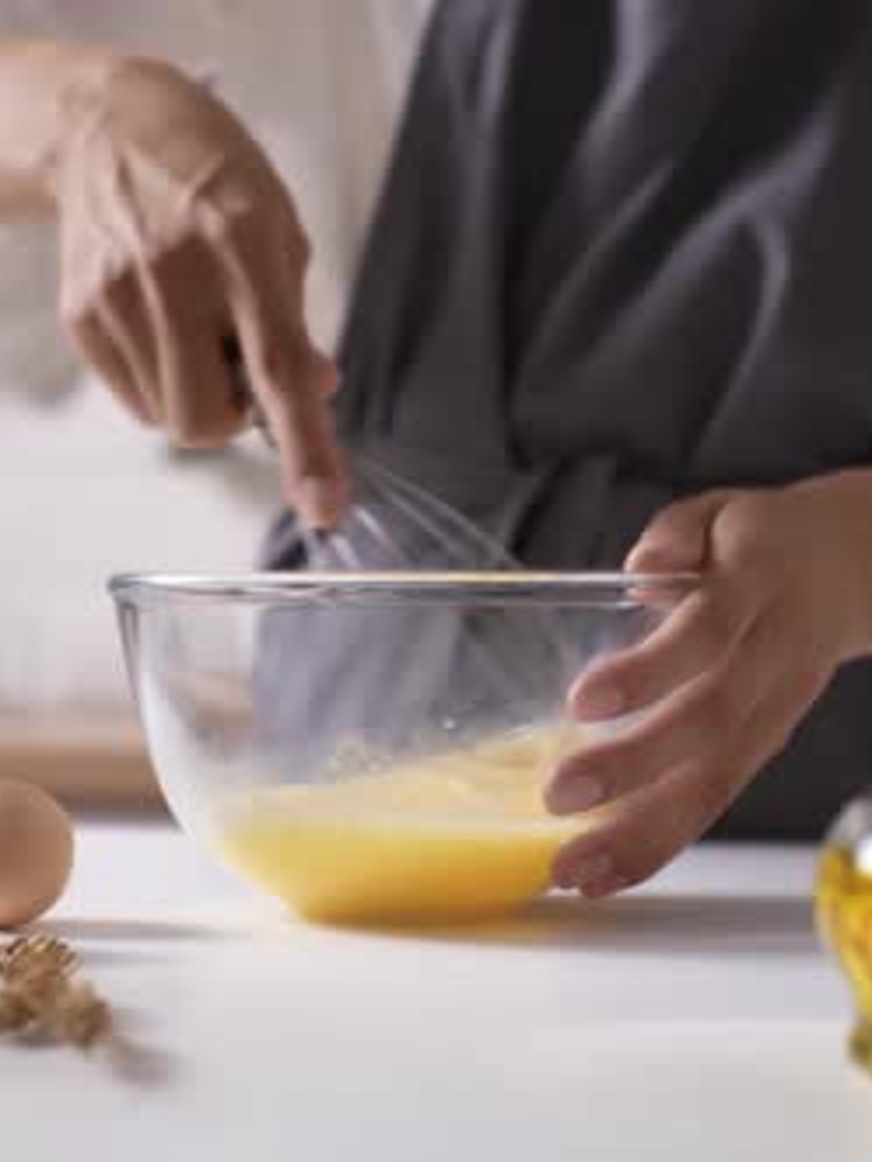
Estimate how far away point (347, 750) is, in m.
0.748
